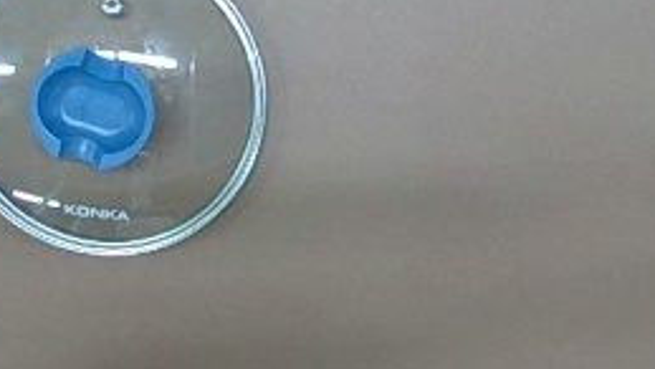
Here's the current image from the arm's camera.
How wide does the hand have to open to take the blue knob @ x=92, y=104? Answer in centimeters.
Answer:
~6.2 cm.
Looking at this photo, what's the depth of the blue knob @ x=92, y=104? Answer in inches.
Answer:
~19.6 in.
